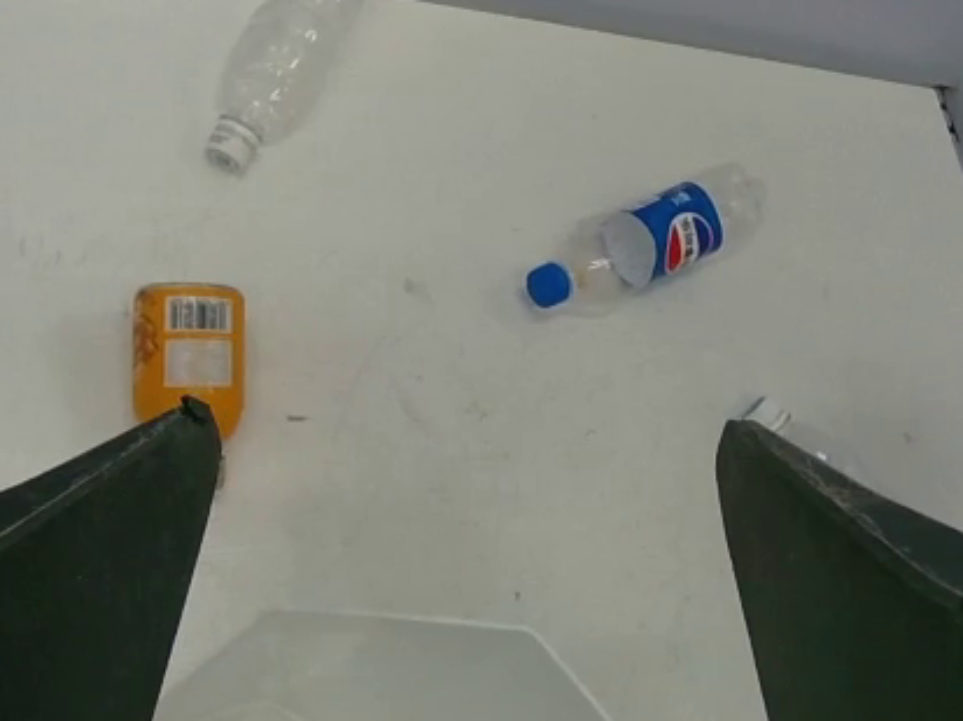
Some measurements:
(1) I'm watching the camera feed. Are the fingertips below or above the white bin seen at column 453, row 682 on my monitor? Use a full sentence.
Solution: In the image, the fingertips are above the white bin seen at column 453, row 682.
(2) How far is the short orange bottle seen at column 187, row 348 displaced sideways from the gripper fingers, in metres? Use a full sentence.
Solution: Laterally, the short orange bottle seen at column 187, row 348 lies away from the gripper tips by 0.169m to the left.
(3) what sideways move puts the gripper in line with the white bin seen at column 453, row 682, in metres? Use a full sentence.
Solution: The sideways correction needed to align the end effector with the white bin seen at column 453, row 682 is 0.012m to the left.
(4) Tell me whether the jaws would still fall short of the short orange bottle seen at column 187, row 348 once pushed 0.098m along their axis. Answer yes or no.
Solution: Yes
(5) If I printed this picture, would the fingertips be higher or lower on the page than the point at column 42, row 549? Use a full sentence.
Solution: The fingertips are higher in the picture.
